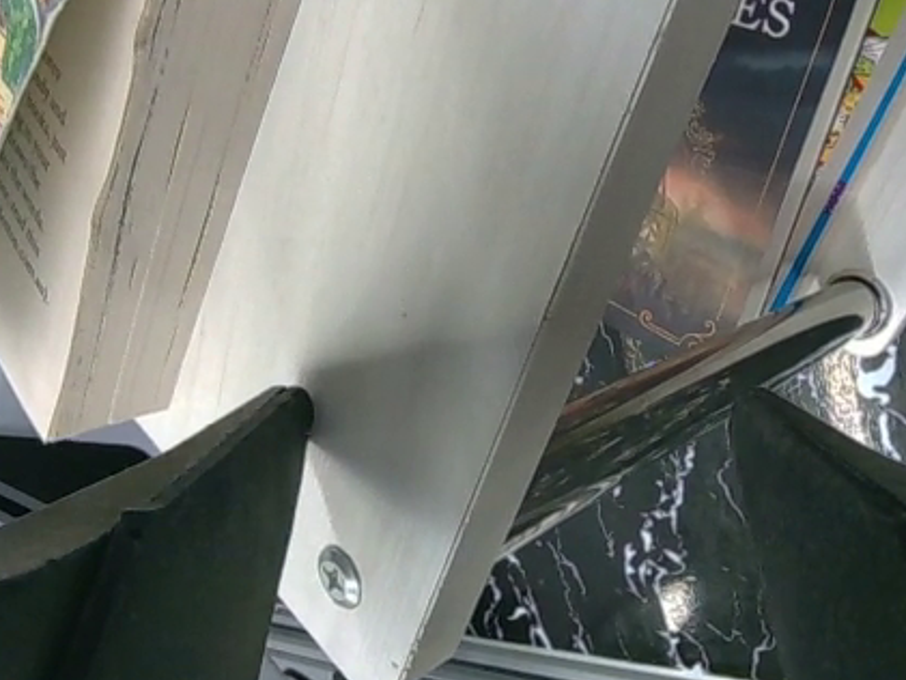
Discarding the one that sits higher in the picture, which of the dark book near [756, 136] or the metal post near [732, 362] is kept? Answer in JSON.
Answer:
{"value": "the metal post"}
Would the metal post near [732, 362] be on the left or right hand side of a person facing the camera head-on? Answer in JSON.
Answer:
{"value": "left"}
